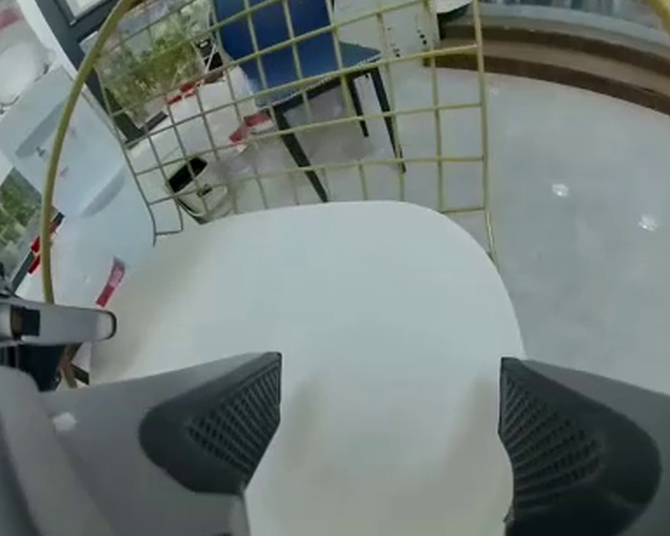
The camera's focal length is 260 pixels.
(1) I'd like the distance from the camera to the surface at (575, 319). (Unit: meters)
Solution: around 0.438 m
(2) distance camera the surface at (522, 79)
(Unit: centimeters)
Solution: around 91.9 cm
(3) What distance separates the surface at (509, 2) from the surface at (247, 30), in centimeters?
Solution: around 190.8 cm
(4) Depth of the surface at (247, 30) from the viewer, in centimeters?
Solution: around 65.9 cm
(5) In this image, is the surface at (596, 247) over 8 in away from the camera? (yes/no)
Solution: yes
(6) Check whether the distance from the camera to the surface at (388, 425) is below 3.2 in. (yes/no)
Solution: no
